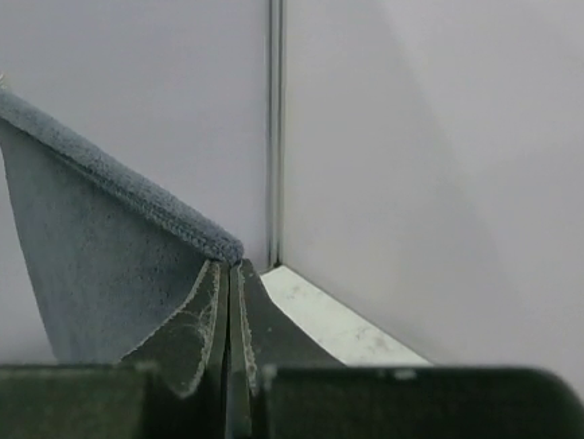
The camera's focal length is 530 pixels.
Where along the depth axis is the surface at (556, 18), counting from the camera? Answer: 678 mm
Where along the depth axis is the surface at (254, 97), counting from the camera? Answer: 1085 mm
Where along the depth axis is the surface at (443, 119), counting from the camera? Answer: 841 mm
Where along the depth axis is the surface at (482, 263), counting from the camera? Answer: 871 mm
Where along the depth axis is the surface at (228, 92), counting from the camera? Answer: 1036 mm
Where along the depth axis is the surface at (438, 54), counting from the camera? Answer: 811 mm
